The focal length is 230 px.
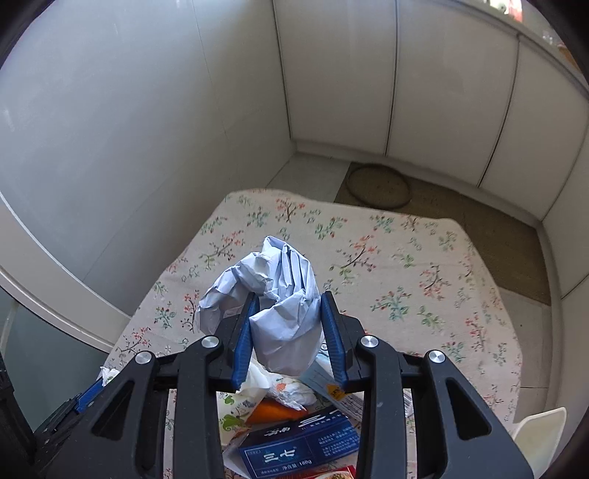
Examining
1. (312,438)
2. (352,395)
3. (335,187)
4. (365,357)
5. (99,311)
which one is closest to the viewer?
(365,357)

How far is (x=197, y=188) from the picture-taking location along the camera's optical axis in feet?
1.76

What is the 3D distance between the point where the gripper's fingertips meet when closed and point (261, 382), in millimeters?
96

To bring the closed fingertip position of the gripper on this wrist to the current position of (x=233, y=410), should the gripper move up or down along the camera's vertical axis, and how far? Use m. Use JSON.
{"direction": "down", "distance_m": 0.109}

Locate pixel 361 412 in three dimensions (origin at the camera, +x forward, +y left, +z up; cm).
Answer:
(17.0, -7.1, -16.6)

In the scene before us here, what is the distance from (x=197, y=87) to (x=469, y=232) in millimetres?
935

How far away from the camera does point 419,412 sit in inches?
1.98

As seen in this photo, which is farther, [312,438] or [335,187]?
[335,187]

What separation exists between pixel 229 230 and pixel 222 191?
0.30m

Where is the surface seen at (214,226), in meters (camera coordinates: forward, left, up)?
(0.381, 0.132, 0.030)

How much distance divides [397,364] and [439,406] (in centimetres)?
2.2

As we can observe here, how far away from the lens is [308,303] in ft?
0.35

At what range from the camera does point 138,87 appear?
280 mm

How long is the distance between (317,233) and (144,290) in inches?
16.75

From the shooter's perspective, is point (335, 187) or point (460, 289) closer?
point (460, 289)

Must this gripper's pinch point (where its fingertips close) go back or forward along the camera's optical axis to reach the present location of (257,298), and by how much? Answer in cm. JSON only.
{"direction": "back", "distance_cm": 2.1}

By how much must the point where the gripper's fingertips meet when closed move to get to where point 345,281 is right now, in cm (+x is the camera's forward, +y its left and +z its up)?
(15.5, -7.1, -1.2)

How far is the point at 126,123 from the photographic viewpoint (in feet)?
0.97

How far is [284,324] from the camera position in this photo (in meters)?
0.10

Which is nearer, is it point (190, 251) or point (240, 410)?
point (240, 410)

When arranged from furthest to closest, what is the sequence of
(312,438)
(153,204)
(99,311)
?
(153,204) → (99,311) → (312,438)

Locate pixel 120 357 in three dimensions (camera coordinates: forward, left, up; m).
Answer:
(0.243, 0.261, -0.176)

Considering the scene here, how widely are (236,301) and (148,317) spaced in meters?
0.27

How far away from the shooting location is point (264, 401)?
19.4 centimetres

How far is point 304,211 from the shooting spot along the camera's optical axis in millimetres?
358

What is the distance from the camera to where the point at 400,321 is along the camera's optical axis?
24.5 centimetres

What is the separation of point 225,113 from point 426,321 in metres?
0.64
